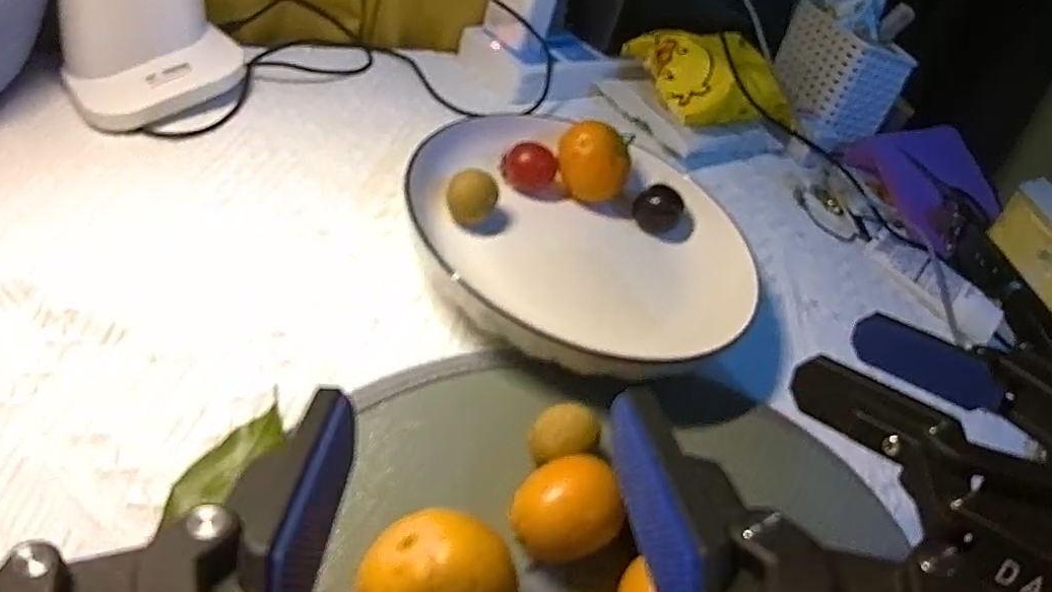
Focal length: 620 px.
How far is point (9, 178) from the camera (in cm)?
24.1
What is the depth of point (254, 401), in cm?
20.4
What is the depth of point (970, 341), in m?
0.34
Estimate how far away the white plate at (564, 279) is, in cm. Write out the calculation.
True size ≈ 17.0 cm
Edges: (405, 181), (753, 318)
Apparent size = √((753 - 405)² + (318 - 181)²) = 374 px
Depth = focal length × true size / apparent size = 620 × 17.0 / 374 = 28.2 cm
